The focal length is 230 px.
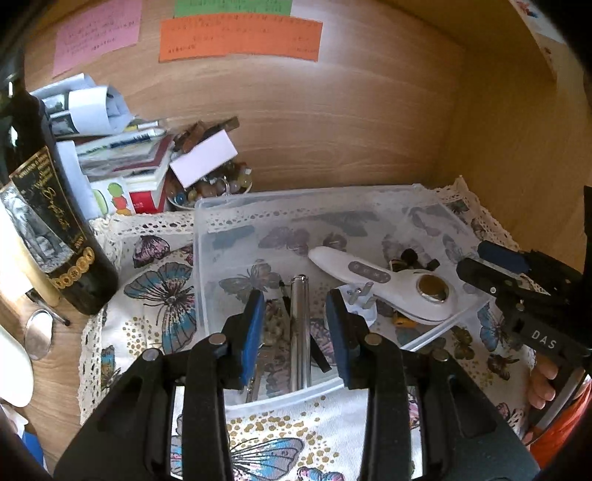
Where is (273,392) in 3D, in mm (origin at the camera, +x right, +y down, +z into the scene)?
(-16, 108, 133)

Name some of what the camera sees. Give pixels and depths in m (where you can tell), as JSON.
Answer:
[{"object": "clear plastic bin", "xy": [207, 258]}, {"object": "white plug", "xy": [361, 300], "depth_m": 0.167}, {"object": "metal cylinder", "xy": [300, 326], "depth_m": 0.167}]

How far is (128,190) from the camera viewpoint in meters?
0.170

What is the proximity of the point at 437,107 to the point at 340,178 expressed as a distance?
0.253 meters

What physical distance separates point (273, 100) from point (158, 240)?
225mm

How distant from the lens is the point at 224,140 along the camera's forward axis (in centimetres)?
21.5

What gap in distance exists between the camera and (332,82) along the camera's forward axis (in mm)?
262

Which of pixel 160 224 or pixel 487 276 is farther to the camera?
pixel 160 224

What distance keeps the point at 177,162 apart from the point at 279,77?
0.554ft

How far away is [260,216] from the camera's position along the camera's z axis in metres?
0.269

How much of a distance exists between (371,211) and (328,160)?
10.9 centimetres

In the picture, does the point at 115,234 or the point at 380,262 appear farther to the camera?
the point at 380,262

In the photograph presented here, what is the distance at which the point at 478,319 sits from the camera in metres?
0.188

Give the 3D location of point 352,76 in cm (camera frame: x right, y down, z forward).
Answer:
(8.1, -23.6, 26.0)

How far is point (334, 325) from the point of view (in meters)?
0.093

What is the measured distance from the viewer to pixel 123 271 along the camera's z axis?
18.9 cm

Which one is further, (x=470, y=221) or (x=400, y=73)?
(x=470, y=221)

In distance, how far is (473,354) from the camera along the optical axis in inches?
6.20
